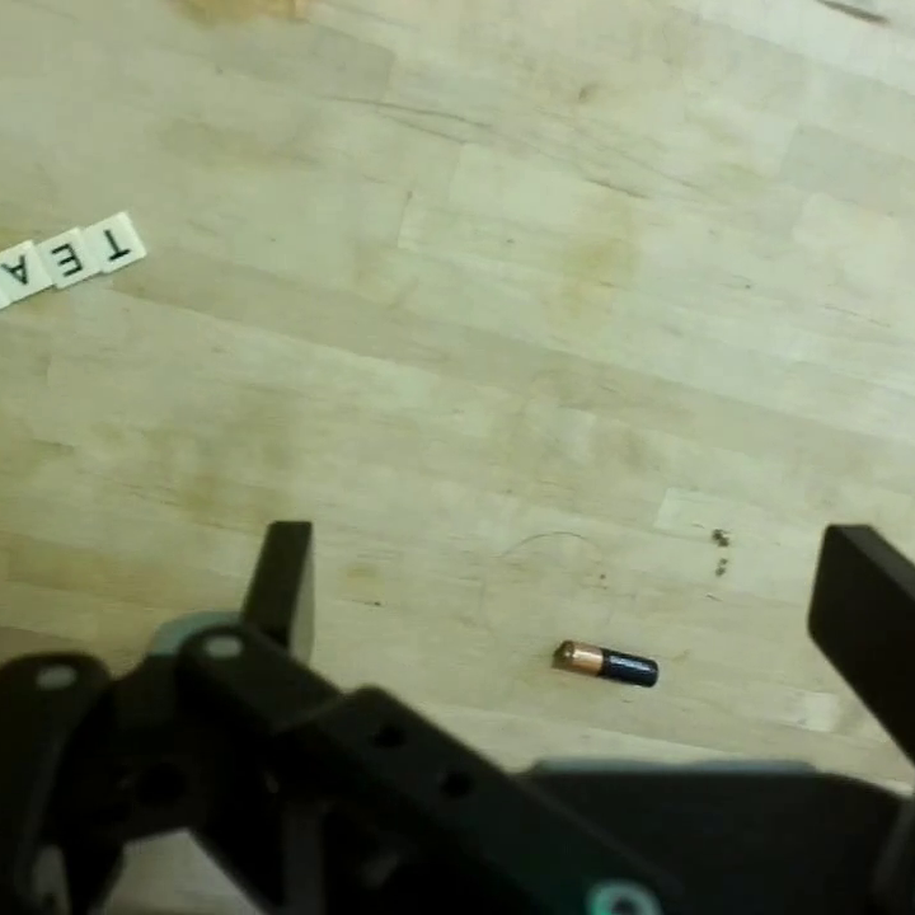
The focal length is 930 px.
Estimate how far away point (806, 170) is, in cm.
38.9
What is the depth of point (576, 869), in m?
0.072
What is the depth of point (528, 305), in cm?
39.5
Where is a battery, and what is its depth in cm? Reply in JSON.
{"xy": [606, 664], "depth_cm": 45.7}
